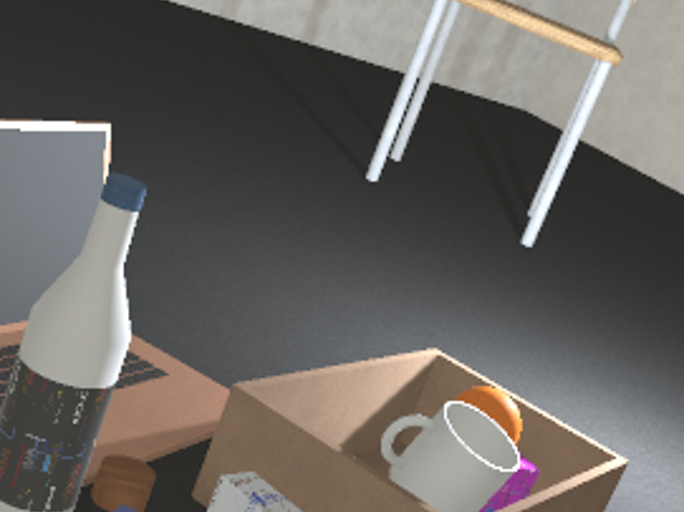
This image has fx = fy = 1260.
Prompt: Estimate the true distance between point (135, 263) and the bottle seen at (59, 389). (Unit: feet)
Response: Approx. 2.6 feet.

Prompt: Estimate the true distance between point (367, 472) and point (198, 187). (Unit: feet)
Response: Approx. 4.1 feet.

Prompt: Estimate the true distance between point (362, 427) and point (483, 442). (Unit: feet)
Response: Approx. 0.7 feet.

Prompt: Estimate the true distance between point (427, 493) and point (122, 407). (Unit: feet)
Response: Approx. 1.1 feet.

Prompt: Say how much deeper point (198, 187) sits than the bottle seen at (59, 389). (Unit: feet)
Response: Approx. 4.3 feet.

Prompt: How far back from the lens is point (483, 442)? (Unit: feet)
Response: Approx. 3.9 feet.

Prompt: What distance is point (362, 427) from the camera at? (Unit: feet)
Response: Approx. 4.5 feet.

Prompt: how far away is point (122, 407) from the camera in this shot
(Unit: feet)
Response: Approx. 4.1 feet.

